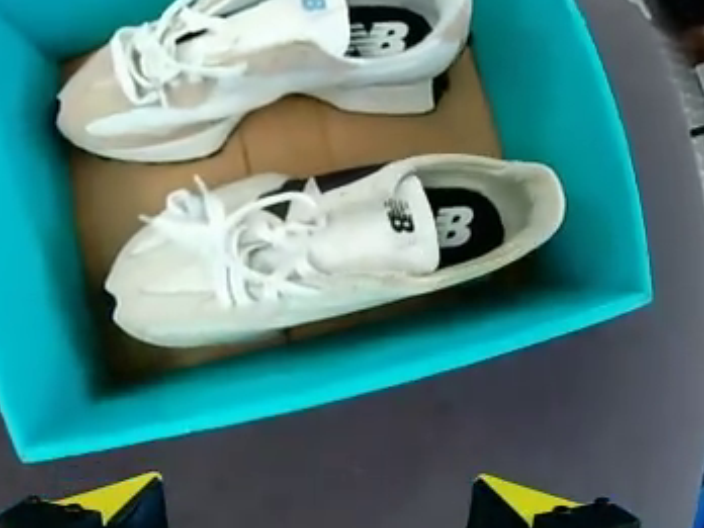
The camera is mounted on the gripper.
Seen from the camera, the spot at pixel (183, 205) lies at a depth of 237 millimetres.
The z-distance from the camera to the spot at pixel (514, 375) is 345 millimetres.
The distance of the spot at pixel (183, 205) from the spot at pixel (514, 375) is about 296 millimetres.
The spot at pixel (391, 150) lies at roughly 326 millimetres from the camera.
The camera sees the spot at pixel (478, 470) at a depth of 339 millimetres.
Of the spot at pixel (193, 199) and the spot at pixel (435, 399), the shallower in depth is the spot at pixel (193, 199).
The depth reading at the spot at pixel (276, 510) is 310 millimetres.
